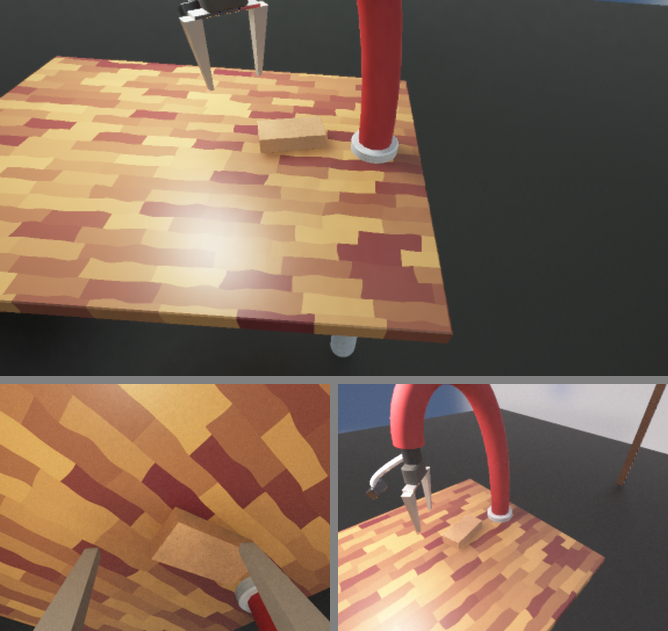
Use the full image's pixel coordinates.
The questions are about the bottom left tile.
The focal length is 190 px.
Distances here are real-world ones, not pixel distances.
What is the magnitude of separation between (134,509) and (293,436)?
17.9cm

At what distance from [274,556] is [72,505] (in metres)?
0.28

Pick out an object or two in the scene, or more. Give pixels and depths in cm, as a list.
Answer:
- box [199,547]: 22.3 cm

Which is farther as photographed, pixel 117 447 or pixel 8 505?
pixel 8 505

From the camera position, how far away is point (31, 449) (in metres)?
0.18

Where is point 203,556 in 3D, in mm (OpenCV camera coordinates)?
(45, 59, 231)

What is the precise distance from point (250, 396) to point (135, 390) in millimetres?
99

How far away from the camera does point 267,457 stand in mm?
201

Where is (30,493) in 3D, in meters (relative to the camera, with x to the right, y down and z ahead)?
(-0.150, -0.016, 0.203)

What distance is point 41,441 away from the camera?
17.4 cm

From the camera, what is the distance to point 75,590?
0.297 ft

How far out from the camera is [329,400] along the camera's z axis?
0.577ft

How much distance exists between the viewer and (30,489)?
20.1 cm

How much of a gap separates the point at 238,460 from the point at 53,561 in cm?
27.5

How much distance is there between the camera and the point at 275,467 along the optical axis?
0.21 metres

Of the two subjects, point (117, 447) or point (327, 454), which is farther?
point (327, 454)

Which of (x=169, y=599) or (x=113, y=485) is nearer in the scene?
(x=113, y=485)

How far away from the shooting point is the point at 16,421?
0.16 meters
